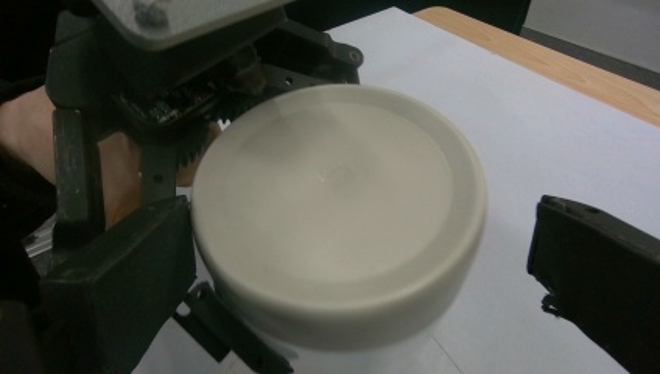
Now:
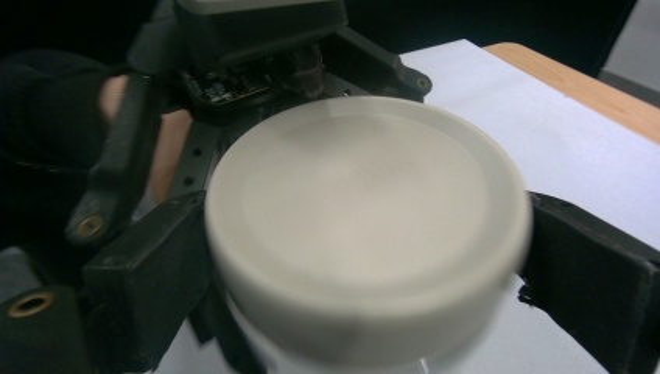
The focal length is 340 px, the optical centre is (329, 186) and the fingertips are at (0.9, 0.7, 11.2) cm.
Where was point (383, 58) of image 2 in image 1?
[314, 39]
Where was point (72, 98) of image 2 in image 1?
out of view
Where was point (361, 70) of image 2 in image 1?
[294, 54]
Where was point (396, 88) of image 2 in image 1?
[330, 65]
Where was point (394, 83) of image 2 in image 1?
[328, 61]
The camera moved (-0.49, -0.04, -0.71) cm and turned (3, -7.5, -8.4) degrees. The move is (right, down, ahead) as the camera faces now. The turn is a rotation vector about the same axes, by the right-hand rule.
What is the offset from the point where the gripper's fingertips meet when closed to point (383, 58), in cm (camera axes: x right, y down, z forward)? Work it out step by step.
Match in image 1: (314, 39)
Lens distortion: small
With the camera's turn undone = (314, 39) rotated by (-3, 7.5, 8.4) degrees = (378, 61)
Shift in x = 378 - 383 = -5 px, too small to triangulate
Estimated depth ≈ 13.9 cm
Right of the camera = (x - centre x) * depth / focal length = (383 - 329) * 13.9 / 340 = 2.2 cm
Down from the camera = (y - centre y) * depth / focal length = (58 - 186) * 13.9 / 340 = -5.2 cm
Offset = (right, down, depth) - fingertips = (2.2, -5.2, 13.9) - (0.9, 0.7, 11.2) = (1.3, -5.9, 2.7) cm
Between the fingers? no
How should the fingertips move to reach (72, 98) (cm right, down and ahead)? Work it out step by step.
Match in image 1: out of view, so can't triangulate
Estimated depth ≈ 17.8 cm
Right of the camera = (x - centre x) * depth / focal length = (72 - 329) * 17.8 / 340 = -13.5 cm
Down from the camera = (y - centre y) * depth / focal length = (98 - 186) * 17.8 / 340 = -4.6 cm
Offset = (right, down, depth) - fingertips = (-13.5, -4.6, 17.8) - (0.9, 0.7, 11.2) = (-14.4, -5.3, 6.6) cm
Between the fingers? no
